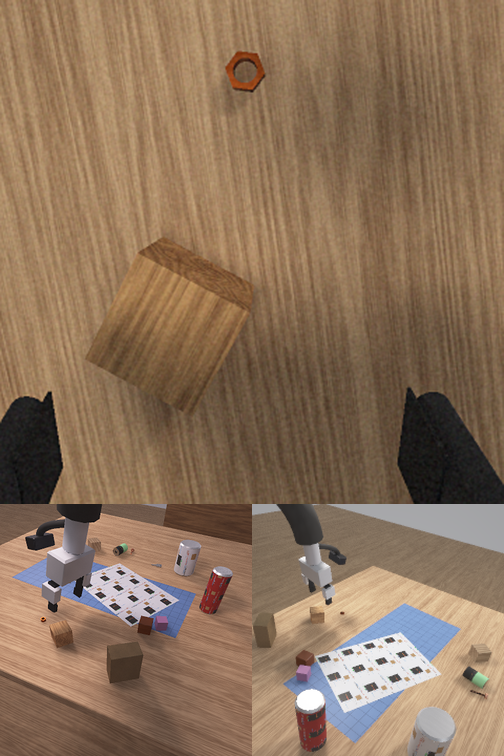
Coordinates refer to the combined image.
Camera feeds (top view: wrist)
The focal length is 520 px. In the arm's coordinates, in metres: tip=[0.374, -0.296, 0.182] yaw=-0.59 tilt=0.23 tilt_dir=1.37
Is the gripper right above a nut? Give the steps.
Nut: pixel (240, 59)
Going straight down, the gripper lands at: (248, 307)
Gap right in the image ≈ -0.002 m
Gap up in the image ≈ 0.095 m
Image right, in the arm's axes = (cos(yaw), sin(yaw)) = (cos(-0.59), sin(-0.59)) = (0.831, -0.556)
Image up, in the arm's axes = (-sin(yaw), cos(yaw)) = (0.556, 0.831)
Move = gap right × image right + gap up × image up = -0.002 × (0.831, -0.556) + 0.095 × (0.556, 0.831) = (0.051, 0.080) m
Target = tip + move = (0.374, -0.296) + (0.051, 0.080) = (0.425, -0.216) m
Length of the move = √(0.051² + 0.080²) = 0.095 m
Lined up (within 0.02 m)? 0.095 ≥ 0.02, so no
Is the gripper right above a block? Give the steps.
Block: pixel (172, 324)
Going straight down, the gripper lands at: (248, 307)
Gap right in the image ≈ -0.023 m
Gap up in the image ≈ 0.005 m (measured in the arm's xy plane; from this camera angle, the point appears below the landing spot)
Image right, in the arm's axes = (cos(yaw), sin(yaw)) = (cos(-0.59), sin(-0.59)) = (0.831, -0.556)
Image up, in the arm's axes = (-sin(yaw), cos(yaw)) = (0.556, 0.831)
Move = gap right × image right + gap up × image up = -0.023 × (0.831, -0.556) + 0.005 × (0.556, 0.831) = (-0.016, 0.017) m
Target = tip + move = (0.374, -0.296) + (-0.016, 0.017) = (0.358, -0.279) m
Length of the move = √((-0.016)² + 0.017²) = 0.023 m
Lined up (within 0.02 m)? 0.023 ≥ 0.02, so no
